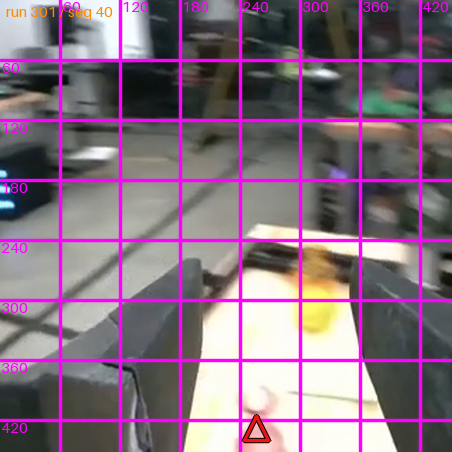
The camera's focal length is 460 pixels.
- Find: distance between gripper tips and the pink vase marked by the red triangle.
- 0.365 meters.
